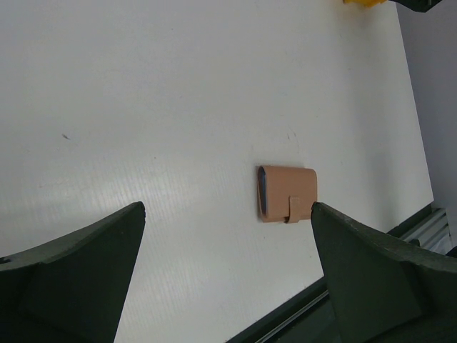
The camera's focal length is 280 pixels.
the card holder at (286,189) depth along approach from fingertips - 155mm
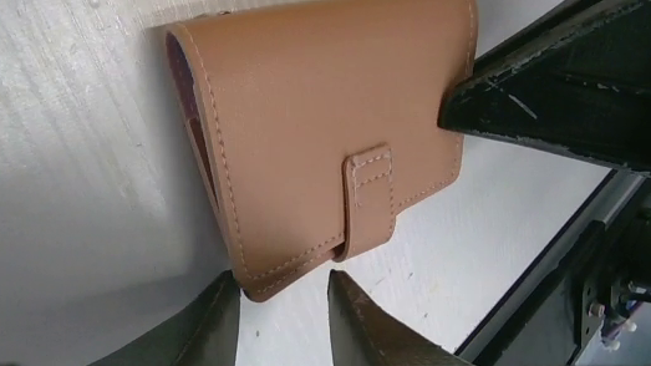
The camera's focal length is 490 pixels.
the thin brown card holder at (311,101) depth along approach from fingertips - 26mm
